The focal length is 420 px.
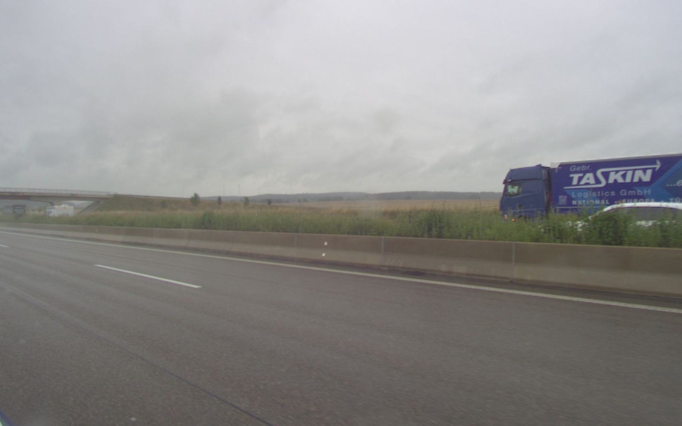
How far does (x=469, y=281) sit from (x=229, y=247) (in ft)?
31.8

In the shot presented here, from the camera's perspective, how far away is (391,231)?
11823mm

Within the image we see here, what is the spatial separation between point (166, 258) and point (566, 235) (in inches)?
484

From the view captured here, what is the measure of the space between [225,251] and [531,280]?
36.9 feet

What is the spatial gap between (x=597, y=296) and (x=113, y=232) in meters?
24.1

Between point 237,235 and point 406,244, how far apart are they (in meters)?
7.50

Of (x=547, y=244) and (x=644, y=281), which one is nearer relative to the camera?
(x=644, y=281)

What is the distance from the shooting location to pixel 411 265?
10835mm

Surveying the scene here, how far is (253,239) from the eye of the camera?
50.6 feet

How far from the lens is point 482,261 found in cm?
977

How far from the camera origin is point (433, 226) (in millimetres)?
11293

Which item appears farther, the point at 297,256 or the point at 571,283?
the point at 297,256

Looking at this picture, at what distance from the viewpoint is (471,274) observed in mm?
9726

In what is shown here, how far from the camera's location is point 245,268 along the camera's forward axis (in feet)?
38.3

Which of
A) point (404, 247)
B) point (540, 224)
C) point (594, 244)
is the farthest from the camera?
point (404, 247)

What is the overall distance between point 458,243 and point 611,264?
309 centimetres

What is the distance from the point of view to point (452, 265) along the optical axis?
1022 centimetres

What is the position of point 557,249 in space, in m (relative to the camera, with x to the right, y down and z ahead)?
(4.41, 0.72, 8.75)

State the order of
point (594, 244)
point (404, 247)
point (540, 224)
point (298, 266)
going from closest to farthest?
point (594, 244) < point (540, 224) < point (404, 247) < point (298, 266)

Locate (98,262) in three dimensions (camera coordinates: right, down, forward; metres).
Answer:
(-7.77, 1.55, 13.38)

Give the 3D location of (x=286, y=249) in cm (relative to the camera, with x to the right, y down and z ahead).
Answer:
(-182, 117, 1415)

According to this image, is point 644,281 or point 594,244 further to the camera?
point 594,244

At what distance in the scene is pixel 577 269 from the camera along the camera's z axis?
8.46 m
